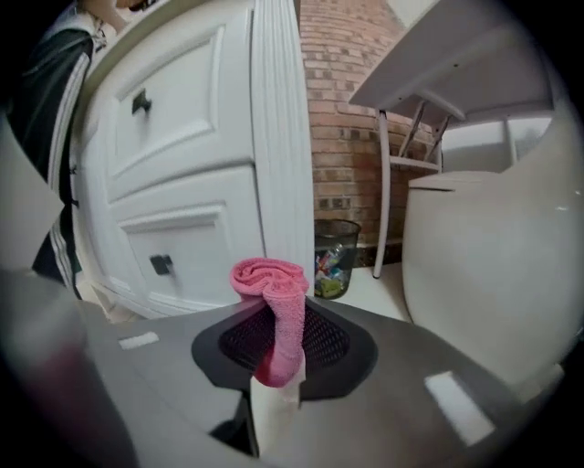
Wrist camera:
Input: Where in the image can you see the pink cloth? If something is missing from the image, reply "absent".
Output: (276, 302)
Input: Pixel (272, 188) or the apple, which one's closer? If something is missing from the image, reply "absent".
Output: absent
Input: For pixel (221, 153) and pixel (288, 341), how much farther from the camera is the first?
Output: 2.8 cm.
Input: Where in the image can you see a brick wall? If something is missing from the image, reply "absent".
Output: (339, 119)
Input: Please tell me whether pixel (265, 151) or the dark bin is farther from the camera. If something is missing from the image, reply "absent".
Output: The dark bin.
